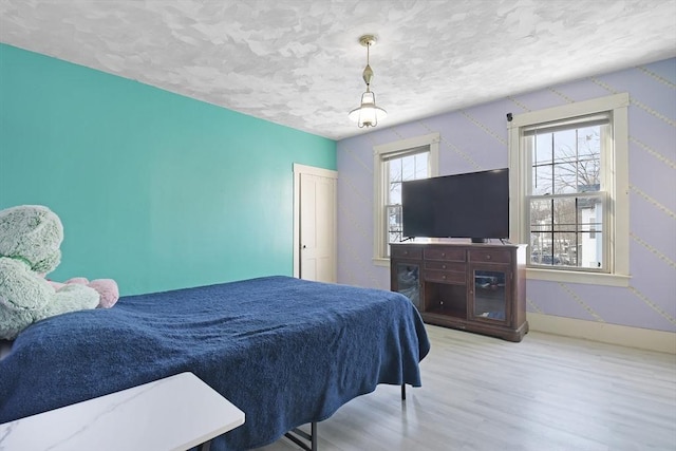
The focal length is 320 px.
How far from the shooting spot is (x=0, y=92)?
8.64 ft

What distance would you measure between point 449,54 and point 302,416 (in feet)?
10.0

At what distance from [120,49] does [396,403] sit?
359 centimetres

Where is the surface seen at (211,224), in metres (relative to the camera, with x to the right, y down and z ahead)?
(-1.55, -0.01, 3.98)

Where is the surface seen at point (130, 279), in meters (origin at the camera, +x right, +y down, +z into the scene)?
(-2.11, 0.55, 3.29)

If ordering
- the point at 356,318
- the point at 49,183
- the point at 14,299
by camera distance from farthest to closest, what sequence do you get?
the point at 49,183 > the point at 356,318 > the point at 14,299

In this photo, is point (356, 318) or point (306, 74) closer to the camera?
point (356, 318)

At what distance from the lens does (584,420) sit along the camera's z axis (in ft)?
6.55

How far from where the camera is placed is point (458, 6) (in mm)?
2287

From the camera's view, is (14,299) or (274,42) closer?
(14,299)

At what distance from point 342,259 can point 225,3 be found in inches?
162

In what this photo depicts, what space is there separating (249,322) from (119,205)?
2.48m

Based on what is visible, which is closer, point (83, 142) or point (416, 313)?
point (416, 313)

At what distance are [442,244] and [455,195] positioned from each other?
0.62m

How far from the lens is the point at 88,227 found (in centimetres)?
305

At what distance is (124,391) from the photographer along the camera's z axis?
2.93 ft

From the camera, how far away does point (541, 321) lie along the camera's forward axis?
369cm

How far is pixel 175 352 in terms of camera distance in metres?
1.19

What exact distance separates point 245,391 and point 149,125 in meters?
3.23

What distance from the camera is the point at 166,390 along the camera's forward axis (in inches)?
35.5

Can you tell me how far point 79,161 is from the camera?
302 cm

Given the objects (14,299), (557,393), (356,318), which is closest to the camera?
(14,299)

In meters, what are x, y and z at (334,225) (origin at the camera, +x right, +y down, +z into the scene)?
(-0.06, 0.00, 5.70)
